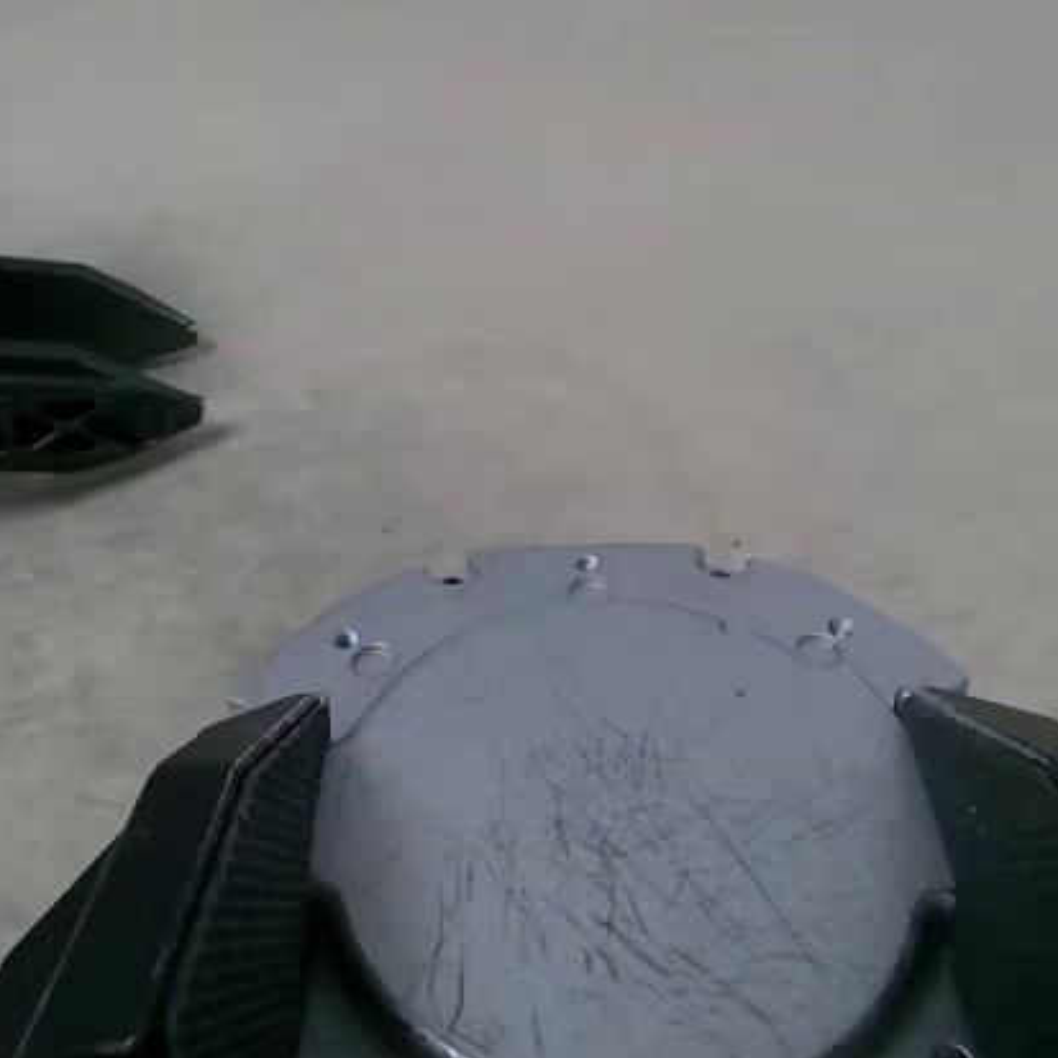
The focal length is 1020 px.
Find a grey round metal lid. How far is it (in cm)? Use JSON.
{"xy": [626, 844], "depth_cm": 9.5}
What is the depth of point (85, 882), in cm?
7.0
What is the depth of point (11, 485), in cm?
21.8
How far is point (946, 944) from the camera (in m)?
0.09
